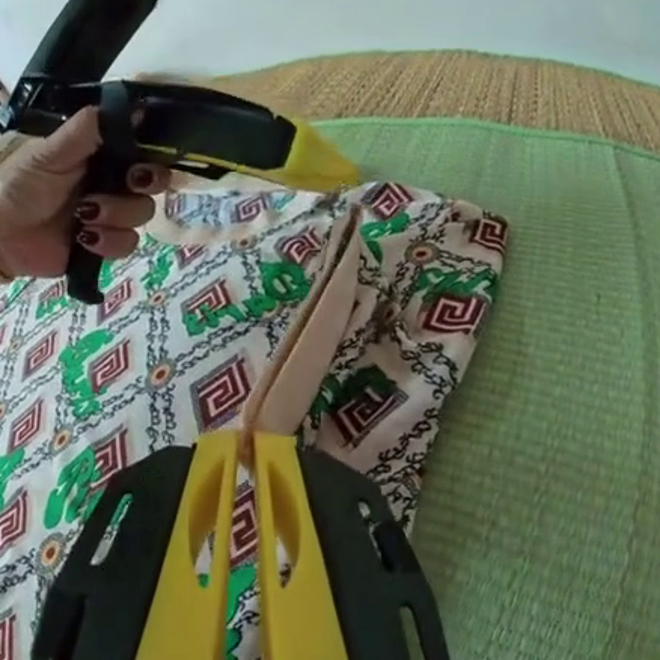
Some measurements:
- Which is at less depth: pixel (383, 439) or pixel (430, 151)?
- pixel (383, 439)
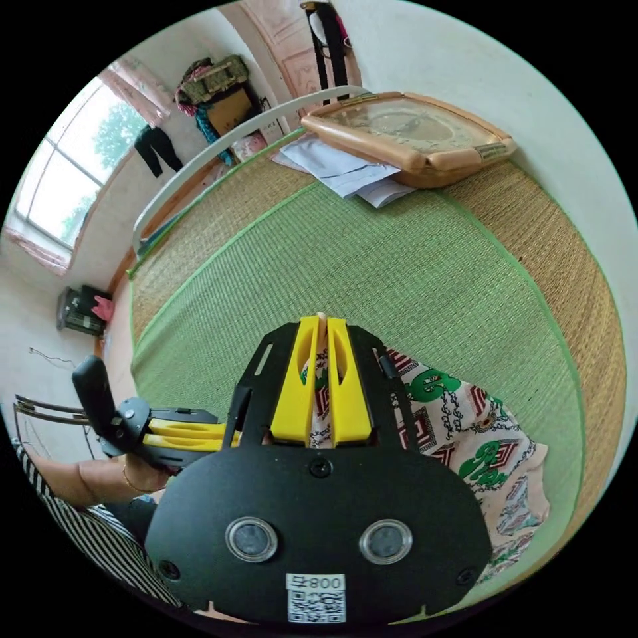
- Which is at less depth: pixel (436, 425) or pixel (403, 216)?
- pixel (436, 425)
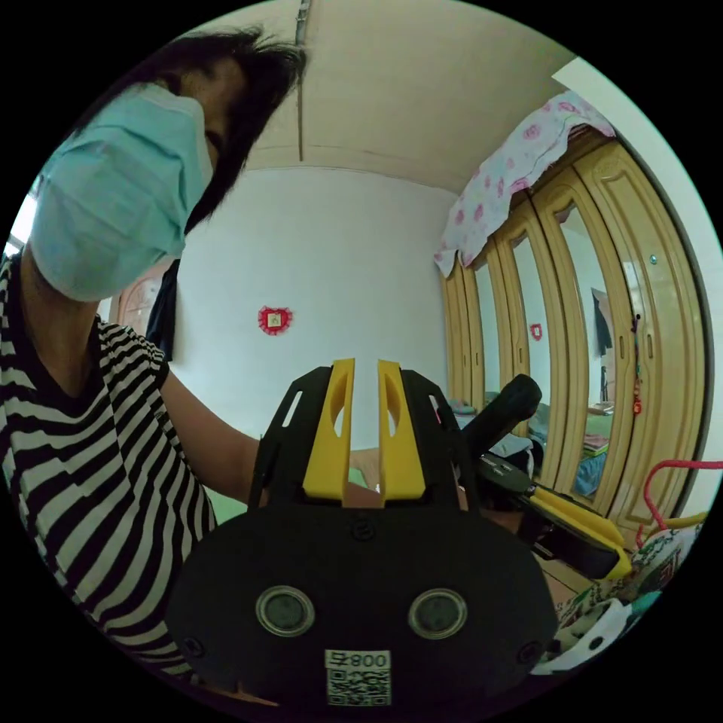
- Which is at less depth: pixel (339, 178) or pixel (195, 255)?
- pixel (195, 255)
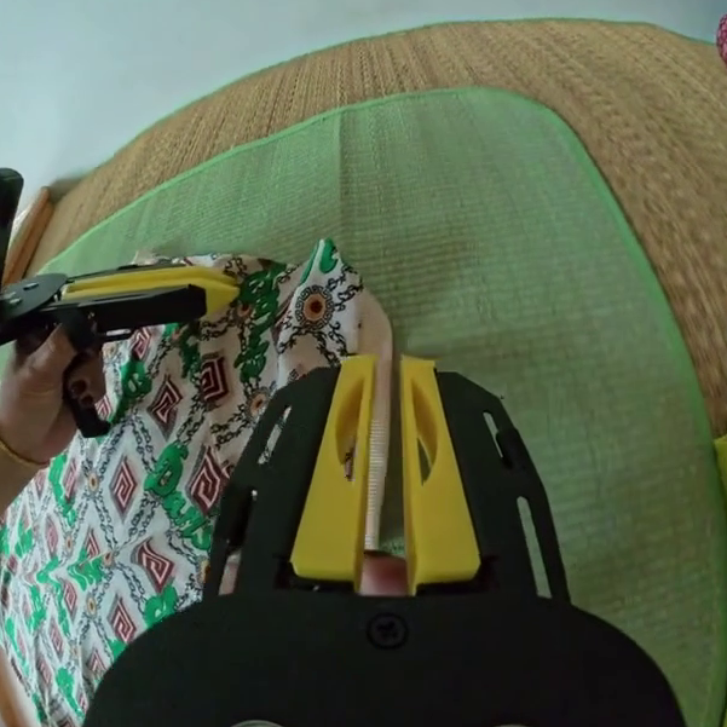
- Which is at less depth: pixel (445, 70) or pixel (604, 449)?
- pixel (604, 449)
